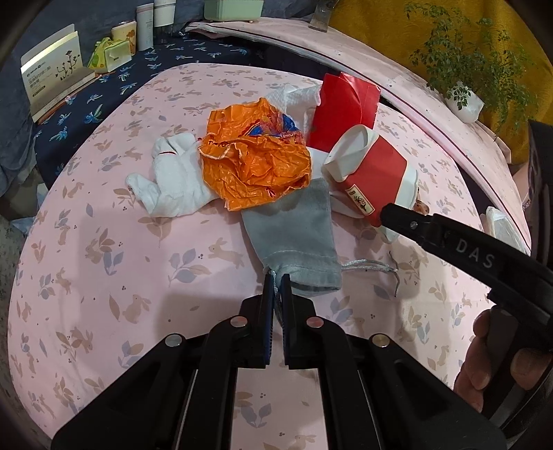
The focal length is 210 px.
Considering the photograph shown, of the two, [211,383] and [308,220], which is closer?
[211,383]

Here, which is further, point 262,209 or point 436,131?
point 436,131

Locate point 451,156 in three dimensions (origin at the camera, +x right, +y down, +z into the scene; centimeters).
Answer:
(40.2, -15.7, 35.0)

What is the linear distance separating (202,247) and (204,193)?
4.4 cm

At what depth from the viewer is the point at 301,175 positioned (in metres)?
0.157

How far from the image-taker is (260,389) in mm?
114

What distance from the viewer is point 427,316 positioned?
159 mm

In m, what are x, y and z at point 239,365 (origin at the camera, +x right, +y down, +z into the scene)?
(-0.014, 0.052, 0.065)

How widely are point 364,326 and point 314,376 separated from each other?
0.189ft

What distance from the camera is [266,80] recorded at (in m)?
0.314

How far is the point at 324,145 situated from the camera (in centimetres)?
20.3

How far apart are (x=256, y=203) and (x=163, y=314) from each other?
0.107 m

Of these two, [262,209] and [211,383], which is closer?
[211,383]

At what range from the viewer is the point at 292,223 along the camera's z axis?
0.162 meters

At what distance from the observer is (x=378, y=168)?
0.522 feet

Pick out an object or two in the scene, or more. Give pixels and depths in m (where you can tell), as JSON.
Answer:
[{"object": "potted plant", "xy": [463, 97]}, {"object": "grey drawstring pouch", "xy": [294, 235], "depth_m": 0.159}, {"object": "pink rabbit-print cloth", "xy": [103, 262], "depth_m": 0.132}, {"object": "red paper bag", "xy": [341, 110], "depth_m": 0.176}, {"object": "red-and-white carton", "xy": [373, 172], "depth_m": 0.158}, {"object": "crumpled orange wrapper", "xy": [255, 162], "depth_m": 0.152}]

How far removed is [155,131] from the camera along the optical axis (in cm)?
21.4

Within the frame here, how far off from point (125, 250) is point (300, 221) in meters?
0.146
